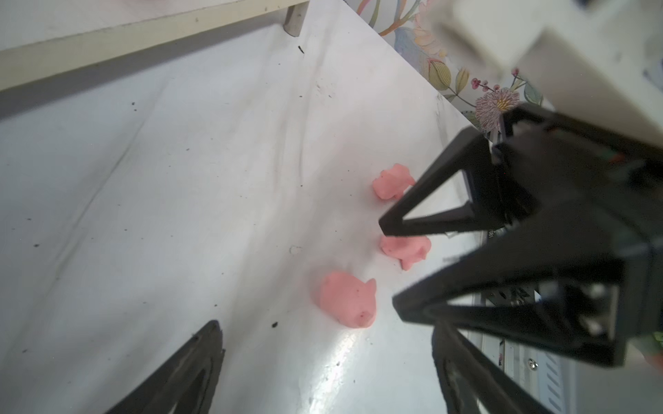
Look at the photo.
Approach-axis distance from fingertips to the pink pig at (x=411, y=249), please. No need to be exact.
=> I'd say 10 cm.
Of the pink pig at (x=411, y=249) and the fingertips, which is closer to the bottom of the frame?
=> The fingertips are closer to the bottom edge than the pink pig at (x=411, y=249).
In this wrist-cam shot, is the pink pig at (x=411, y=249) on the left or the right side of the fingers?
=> Going by the photo, right.
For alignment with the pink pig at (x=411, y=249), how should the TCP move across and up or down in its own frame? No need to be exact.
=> You'd move 8 cm to the right and 4 cm down.
